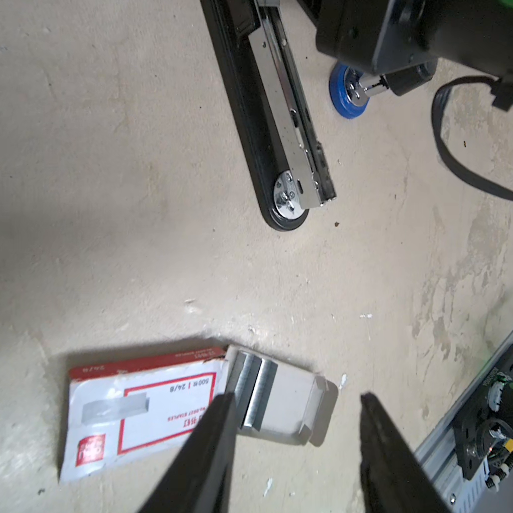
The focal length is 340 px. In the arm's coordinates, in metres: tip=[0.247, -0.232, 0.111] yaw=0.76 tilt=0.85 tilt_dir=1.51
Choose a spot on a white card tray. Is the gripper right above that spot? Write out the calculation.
White card tray: pixel (291, 409)
Going straight down, the gripper lands at: (164, 342)
Offset right in the picture ≈ 0.082 m
Offset up in the picture ≈ -0.053 m
Picture right, in the arm's axes = (cos(yaw), sin(yaw)) = (cos(0.76), sin(0.76)) = (0.725, 0.689)
Picture up, in the arm's axes = (-sin(yaw), cos(yaw)) = (-0.689, 0.725)
Move = offset right × picture right + offset up × picture up = 0.082 × (0.725, 0.689) + (-0.053) × (-0.689, 0.725) = (0.096, 0.018) m
New position = tip + move = (0.247, -0.232) + (0.096, 0.018) = (0.343, -0.214) m
Distance to move = √(0.096² + 0.018²) = 0.098 m
Lined up (within 0.02 m)? 0.098 ≥ 0.02, so no
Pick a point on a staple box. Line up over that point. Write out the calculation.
Staple box: pixel (146, 409)
Going straight down, the gripper lands at: (164, 342)
Offset right in the picture ≈ -0.011 m
Offset up in the picture ≈ -0.024 m
Picture right, in the arm's axes = (cos(yaw), sin(yaw)) = (cos(0.76), sin(0.76)) = (0.725, 0.689)
Picture up, in the arm's axes = (-sin(yaw), cos(yaw)) = (-0.689, 0.725)
Move = offset right × picture right + offset up × picture up = -0.011 × (0.725, 0.689) + (-0.024) × (-0.689, 0.725) = (0.009, -0.025) m
New position = tip + move = (0.247, -0.232) + (0.009, -0.025) = (0.256, -0.257) m
Distance to move = √(0.009² + (-0.025)²) = 0.027 m
Lined up before moving (within 0.02 m)? 0.027 ≥ 0.02, so no
